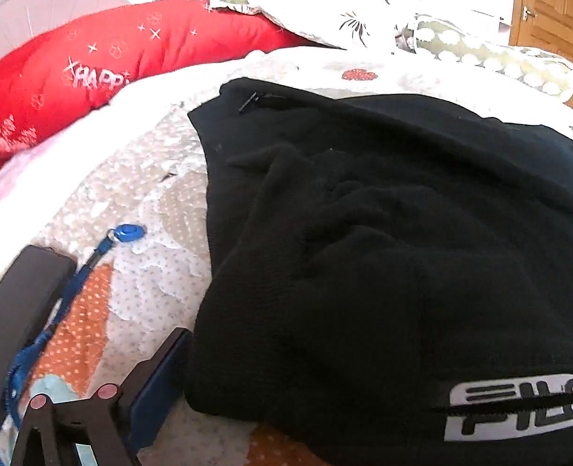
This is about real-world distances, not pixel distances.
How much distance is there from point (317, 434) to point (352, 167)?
0.404 ft

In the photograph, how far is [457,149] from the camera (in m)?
0.132

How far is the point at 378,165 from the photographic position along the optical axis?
146 millimetres

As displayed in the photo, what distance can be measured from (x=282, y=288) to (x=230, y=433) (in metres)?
0.054

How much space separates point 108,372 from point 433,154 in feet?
0.638

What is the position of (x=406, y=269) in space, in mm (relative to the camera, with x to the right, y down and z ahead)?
(39, 12, 87)

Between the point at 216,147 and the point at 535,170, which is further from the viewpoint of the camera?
the point at 216,147

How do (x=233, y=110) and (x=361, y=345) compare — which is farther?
(x=233, y=110)

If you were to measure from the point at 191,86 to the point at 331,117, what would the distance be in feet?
1.015

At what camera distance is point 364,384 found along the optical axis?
7.0cm

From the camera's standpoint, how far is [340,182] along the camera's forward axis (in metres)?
0.135

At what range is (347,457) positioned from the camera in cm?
6.1

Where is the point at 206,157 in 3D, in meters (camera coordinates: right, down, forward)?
(-0.058, -0.055, 0.197)

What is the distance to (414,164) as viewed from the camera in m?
0.145

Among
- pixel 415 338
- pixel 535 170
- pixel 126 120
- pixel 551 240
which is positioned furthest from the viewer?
pixel 126 120

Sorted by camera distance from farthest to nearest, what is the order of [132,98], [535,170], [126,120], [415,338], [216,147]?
[132,98] > [126,120] > [216,147] > [535,170] > [415,338]

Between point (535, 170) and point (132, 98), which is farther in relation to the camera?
point (132, 98)

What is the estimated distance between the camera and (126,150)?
0.247m

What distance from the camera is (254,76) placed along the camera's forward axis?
0.359 meters

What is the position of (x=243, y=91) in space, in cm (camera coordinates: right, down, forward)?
(-3.7, -11.4, 21.0)

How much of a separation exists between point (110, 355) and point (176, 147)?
0.610ft

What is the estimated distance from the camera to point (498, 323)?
7.4cm

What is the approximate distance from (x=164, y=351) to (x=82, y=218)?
157 millimetres
